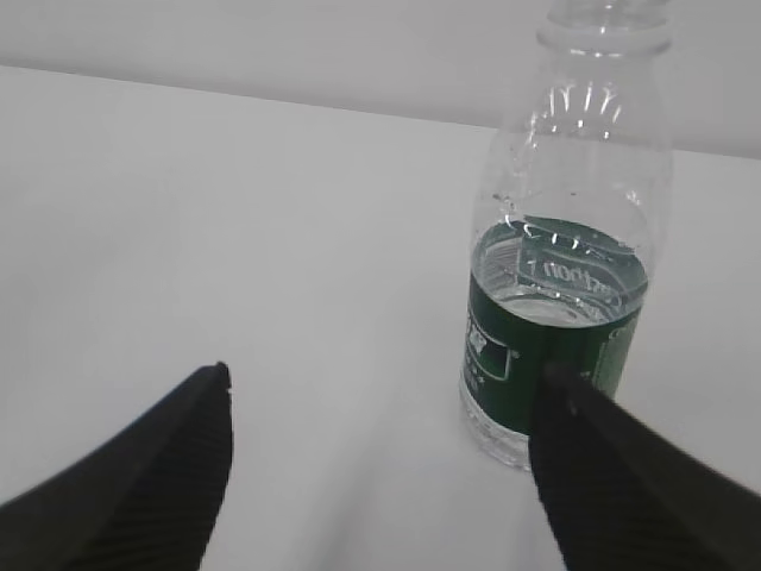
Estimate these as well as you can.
Q: Distance the end effector must still advance to draw level with the bottle (millimetres)? Number only.
A: 368
Q: Relative to my fingertips, how far to the side is the bottle (millimetres)? Number only. Count right as positive.
A: 166
